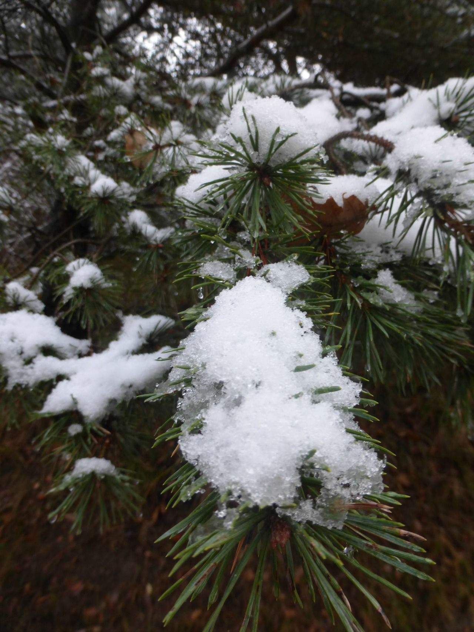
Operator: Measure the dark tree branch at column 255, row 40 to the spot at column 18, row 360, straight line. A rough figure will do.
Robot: 156 centimeters
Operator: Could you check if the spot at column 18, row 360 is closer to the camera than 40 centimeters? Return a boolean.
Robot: false
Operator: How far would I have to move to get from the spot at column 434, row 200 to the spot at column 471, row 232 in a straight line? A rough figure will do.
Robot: 9 centimeters
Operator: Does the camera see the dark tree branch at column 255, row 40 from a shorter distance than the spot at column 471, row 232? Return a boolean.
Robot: false
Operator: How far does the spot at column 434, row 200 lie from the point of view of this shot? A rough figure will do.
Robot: 73 centimeters
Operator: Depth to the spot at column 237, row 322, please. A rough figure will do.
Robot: 52 centimeters
